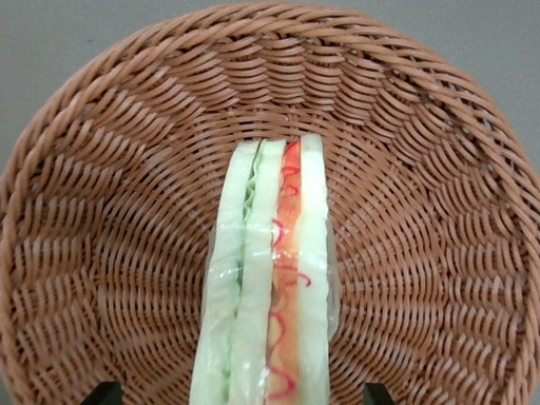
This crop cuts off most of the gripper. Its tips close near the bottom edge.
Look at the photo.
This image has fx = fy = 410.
Looking down from my wrist, is the basket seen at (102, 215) off to my left?
(A) No
(B) Yes

(B)

The basket: how far in front of the fingers, along the direction the hand points?
(A) 9.2 centimetres
(B) 5.7 centimetres

(A)

wrist camera vertical offset from the tool axis to the basket
(A) down 6.4 centimetres
(B) up 6.4 centimetres

(B)

